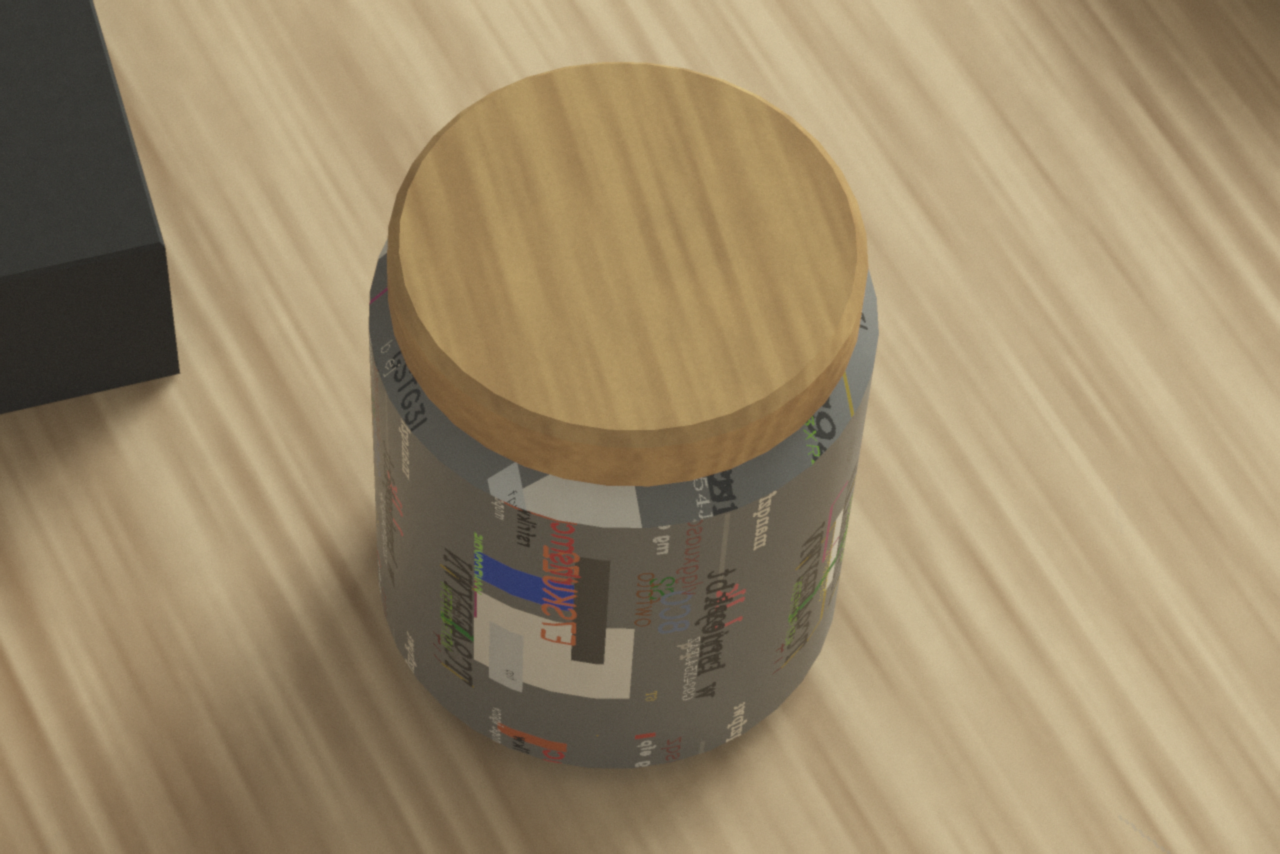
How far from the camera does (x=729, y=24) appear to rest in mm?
750

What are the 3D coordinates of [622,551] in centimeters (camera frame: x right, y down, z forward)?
(-0.3, 2.0, 58.3)

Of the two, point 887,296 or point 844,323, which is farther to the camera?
point 887,296

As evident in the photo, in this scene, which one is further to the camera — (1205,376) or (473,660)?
(1205,376)

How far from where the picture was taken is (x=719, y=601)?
60.3 centimetres

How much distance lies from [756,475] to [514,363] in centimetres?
4.4

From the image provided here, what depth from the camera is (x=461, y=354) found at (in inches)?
22.46

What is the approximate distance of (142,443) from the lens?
27.00 inches

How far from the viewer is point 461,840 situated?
0.641m

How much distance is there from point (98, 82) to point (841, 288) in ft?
0.566

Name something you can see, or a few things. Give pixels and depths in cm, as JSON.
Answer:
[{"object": "jar", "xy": [617, 411], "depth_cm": 56.6}]

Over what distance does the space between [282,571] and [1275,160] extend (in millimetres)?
221

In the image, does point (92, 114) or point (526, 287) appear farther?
point (92, 114)

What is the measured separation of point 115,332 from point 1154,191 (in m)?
0.211

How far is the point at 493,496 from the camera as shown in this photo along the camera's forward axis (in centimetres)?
58.0

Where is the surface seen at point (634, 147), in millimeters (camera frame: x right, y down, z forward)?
(-1, -46, 595)

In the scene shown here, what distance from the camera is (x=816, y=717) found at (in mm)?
658

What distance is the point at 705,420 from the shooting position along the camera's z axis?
1.855ft
